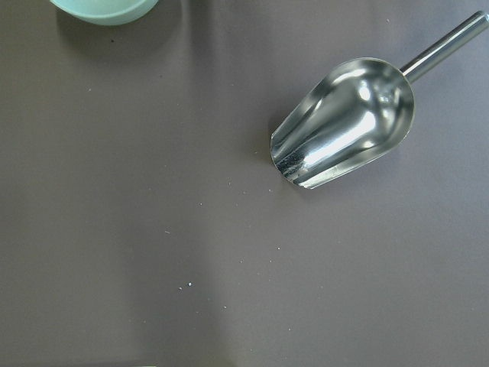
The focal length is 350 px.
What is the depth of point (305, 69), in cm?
38.5
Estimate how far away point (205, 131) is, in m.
0.383
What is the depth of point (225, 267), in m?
0.380
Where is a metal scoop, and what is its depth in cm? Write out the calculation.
Position in the image: (344, 125)
Edges: (351, 60), (412, 121)
Size in pixels = sqrt((412 - 351)^2 + (121 - 60)^2) = 86 px
Real size: about 8.7 cm
Depth = focal length * real size / size in pixels = 350 * 8.7 / 86 = 35.4 cm
